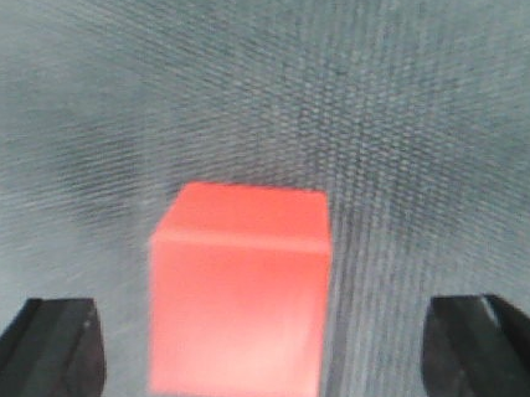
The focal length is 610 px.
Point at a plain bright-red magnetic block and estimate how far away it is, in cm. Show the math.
Position in the image: (240, 253)
Edge pixels: (150, 286), (325, 300)
Apparent size = √((325 − 150)² + (300 − 286)²) = 176 px
Physical size ≈ 3.3 cm
Distance = focal length × physical size / apparent size = 610 × 3.3 / 176 = 11.4 cm
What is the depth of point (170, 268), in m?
0.115
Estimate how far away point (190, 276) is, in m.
0.115
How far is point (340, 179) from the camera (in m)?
0.137
